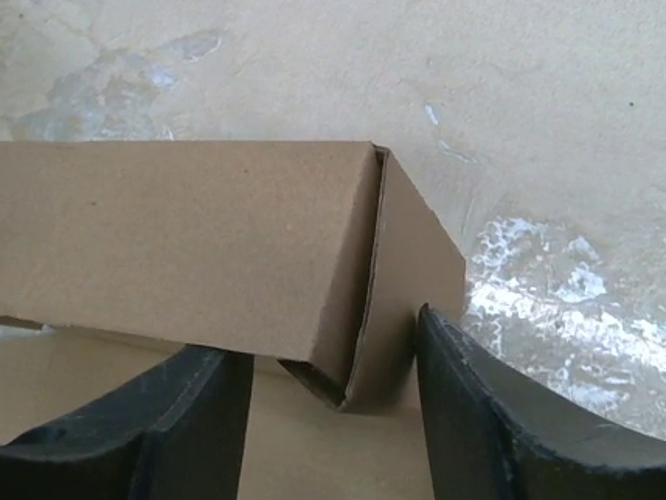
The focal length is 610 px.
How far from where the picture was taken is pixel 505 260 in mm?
227

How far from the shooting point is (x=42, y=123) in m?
0.294

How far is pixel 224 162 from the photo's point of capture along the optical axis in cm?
13.8

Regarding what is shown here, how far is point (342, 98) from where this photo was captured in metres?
0.257

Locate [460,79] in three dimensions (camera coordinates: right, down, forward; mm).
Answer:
(51, -68, 245)

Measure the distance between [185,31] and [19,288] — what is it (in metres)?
0.179

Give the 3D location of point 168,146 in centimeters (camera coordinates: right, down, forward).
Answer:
(-3.9, -2.5, 14.7)

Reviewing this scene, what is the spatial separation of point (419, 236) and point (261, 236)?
48 millimetres

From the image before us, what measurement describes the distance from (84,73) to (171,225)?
198 millimetres

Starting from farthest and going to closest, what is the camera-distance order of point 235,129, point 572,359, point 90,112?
point 90,112, point 235,129, point 572,359

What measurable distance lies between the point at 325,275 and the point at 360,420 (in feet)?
0.419

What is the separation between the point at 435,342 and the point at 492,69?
0.157m

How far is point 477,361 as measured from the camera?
10.6 cm

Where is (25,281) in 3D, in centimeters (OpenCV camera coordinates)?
(-7.2, 0.7, 14.3)

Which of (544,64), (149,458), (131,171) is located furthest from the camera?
(544,64)

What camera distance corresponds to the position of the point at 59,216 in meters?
0.148

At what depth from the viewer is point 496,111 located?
0.239 metres

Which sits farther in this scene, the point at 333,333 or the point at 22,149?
the point at 22,149

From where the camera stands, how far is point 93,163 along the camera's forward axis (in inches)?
5.96

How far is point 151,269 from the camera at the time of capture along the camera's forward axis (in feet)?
0.428

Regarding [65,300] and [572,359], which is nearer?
[65,300]

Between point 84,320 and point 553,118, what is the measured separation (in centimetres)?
18.3

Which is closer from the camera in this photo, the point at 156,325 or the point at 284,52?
the point at 156,325
